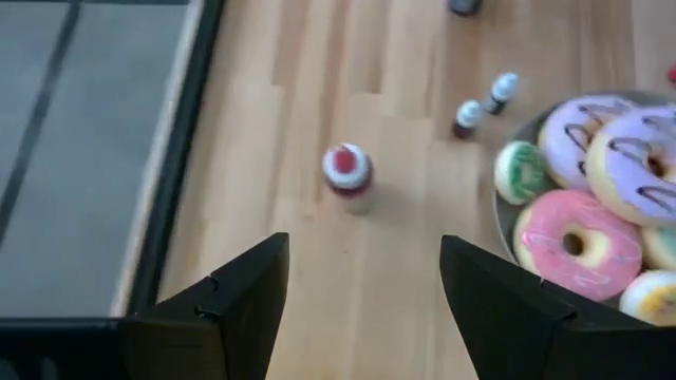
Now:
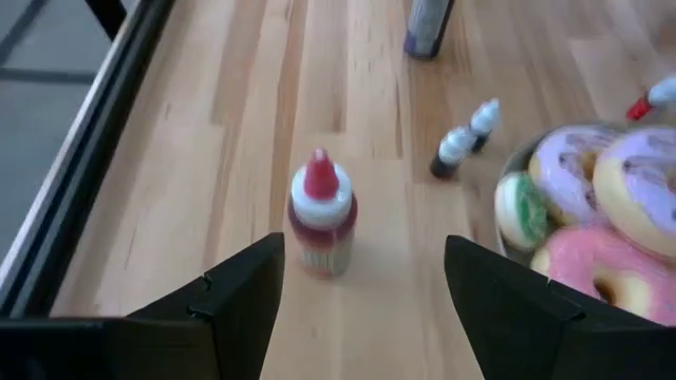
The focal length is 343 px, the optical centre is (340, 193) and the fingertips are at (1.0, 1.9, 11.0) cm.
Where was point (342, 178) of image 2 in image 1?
[360, 158]
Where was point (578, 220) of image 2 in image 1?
[568, 183]
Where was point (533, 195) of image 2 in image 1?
[530, 162]
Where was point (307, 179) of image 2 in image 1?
[334, 160]
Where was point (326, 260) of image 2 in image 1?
[353, 205]
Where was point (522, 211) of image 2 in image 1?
[514, 176]
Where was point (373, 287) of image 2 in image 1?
[394, 222]
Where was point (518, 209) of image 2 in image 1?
[510, 175]
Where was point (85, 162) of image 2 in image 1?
[183, 117]
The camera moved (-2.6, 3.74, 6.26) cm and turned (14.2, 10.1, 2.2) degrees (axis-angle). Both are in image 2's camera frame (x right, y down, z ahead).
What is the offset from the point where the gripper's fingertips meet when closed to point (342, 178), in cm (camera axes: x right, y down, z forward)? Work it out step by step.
Match in image 1: (360, 158)
Lens distortion: small
Without the rotation = (360, 158) rotated by (-14.2, -10.1, -2.2) degrees = (299, 244)
Shift in y = 244 - 178 = 66 px
Pixels from centre = 244 - 193 = 51 px
Depth = (focal length * move down - pixels from centre * move ahead) / shift = (343 * 3.74 - 51 * 6.26) / 66 = (1282.82 - 319.26) / 66 = 963.56 / 66 = 14.6 cm
Right of the camera = (x - centre x) * depth / focal length = (342 - 340) * 14.6 / 343 = 0.1 cm
Down from the camera = (y - centre y) * depth / focal length = (178 - 193) * 14.6 / 343 = -0.6 cm
Offset = (right, down, depth) - fingertips = (0.1, -0.6, 14.6) - (1.0, 1.9, 11.0) = (-0.9, -2.5, 3.6) cm
Would closing now pinch that exact spot? no
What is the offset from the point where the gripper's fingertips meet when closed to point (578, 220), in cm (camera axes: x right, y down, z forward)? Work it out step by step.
Match in image 1: (568, 183)
Lens distortion: small
Without the rotation = (568, 183) rotated by (-14.2, -10.1, -2.2) degrees = (494, 259)
Shift in x = 494 - 578 = -84 px
Pixels from centre = 494 - 340 = 154 px
Depth = (focal length * move right - pixels from centre * move ahead) / shift = (343 * (-2.6) - 154 * 6.26) / (-84) = (-891.8 - 964.04) / (-84) = -1855.84 / (-84) = 22.1 cm
Right of the camera ≈ 15.5 cm
Down from the camera ≈ 1.8 cm
Offset = (right, down, depth) - fingertips = (15.5, 1.8, 22.1) - (1.0, 1.9, 11.0) = (14.5, -0.1, 11.1) cm
Would closing now pinch that exact spot? no
